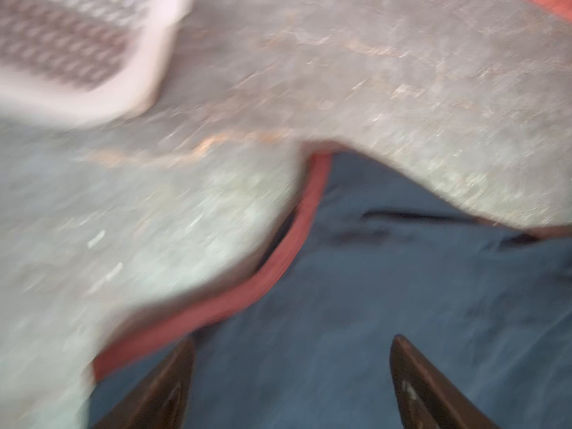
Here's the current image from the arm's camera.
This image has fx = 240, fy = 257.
From the camera's point of view, is the spot at (317, 92) or the spot at (486, 289) farther away? spot at (486, 289)
From the camera's point of view, is the spot at (80, 356) or the spot at (521, 384) farther away? spot at (521, 384)
I'd like the distance from the camera to the spot at (262, 159). Give it in millimetres. 236
What's the distance between the spot at (80, 356) and the spot at (262, 159) in millimetres? 219
490 mm: is the spot at (167, 327) farther than that from the camera? No.
I want to know how far the spot at (195, 164) is from the camera. Give it in millimetres. 223
